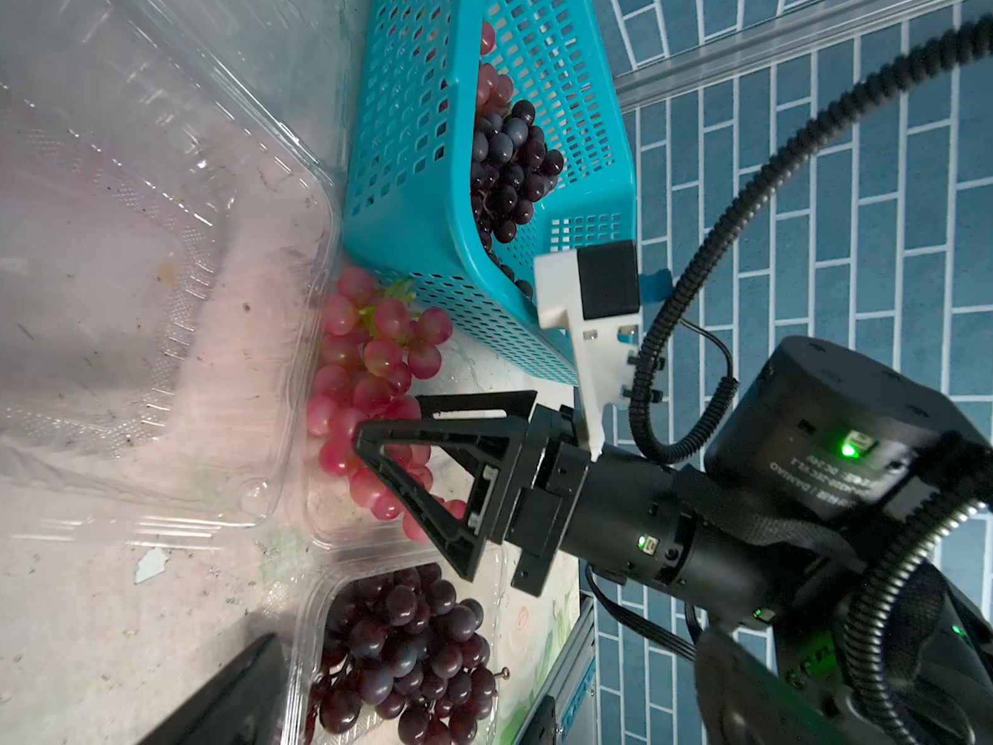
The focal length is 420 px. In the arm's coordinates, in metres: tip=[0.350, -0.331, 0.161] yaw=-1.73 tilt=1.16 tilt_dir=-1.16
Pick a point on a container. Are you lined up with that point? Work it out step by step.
Container: pixel (125, 218)
Spot straight below the gripper: (159, 546)
Offset right in the picture ≈ -0.016 m
Offset up in the picture ≈ 0.116 m
Picture right, in the arm's axes = (cos(yaw), sin(yaw)) = (cos(-1.73), sin(-1.73)) = (-0.159, -0.987)
Picture up, in the arm's axes = (-sin(yaw), cos(yaw)) = (0.987, -0.159)
Move = offset right * picture right + offset up * picture up = -0.016 * (-0.159, -0.987) + 0.116 * (0.987, -0.159) = (0.117, -0.003) m
New position = tip + move = (0.350, -0.331) + (0.117, -0.003) = (0.467, -0.334) m
Length of the move = sqrt(0.117^2 + (-0.003)^2) = 0.117 m
Lined up (within 0.02 m)? 0.117 >= 0.02, so no
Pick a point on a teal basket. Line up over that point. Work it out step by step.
Teal basket: pixel (410, 228)
Spot straight below the gripper: (159, 546)
Offset right in the picture ≈ 0.062 m
Offset up in the picture ≈ 0.129 m
Picture right, in the arm's axes = (cos(yaw), sin(yaw)) = (cos(-1.73), sin(-1.73)) = (-0.159, -0.987)
Picture up, in the arm's axes = (-sin(yaw), cos(yaw)) = (0.987, -0.159)
Move = offset right * picture right + offset up * picture up = 0.062 * (-0.159, -0.987) + 0.129 * (0.987, -0.159) = (0.117, -0.082) m
New position = tip + move = (0.350, -0.331) + (0.117, -0.082) = (0.467, -0.413) m
Length of the move = sqrt(0.117^2 + (-0.082)^2) = 0.143 m
Already lined up (within 0.02 m)? 0.143 >= 0.02, so no
